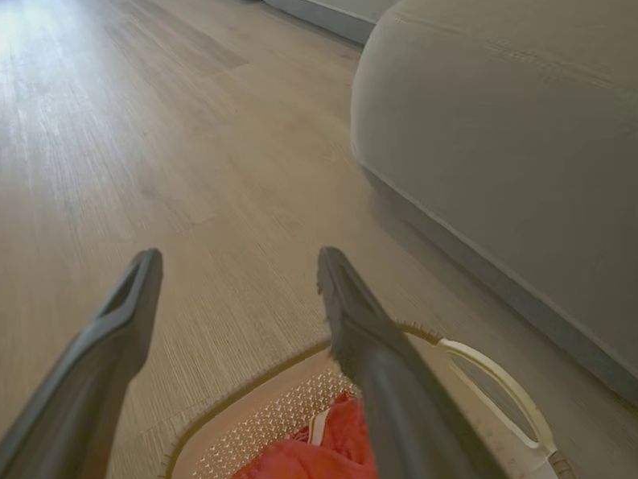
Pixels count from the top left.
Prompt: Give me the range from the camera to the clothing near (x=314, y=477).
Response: 35.8 cm.

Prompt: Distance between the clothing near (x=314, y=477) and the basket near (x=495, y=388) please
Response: 17.2 cm.

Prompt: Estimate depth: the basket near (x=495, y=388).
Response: 36.4 cm.

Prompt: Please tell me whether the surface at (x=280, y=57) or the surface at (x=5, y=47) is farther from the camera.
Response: The surface at (x=5, y=47).

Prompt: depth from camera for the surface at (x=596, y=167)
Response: 36.7 cm.

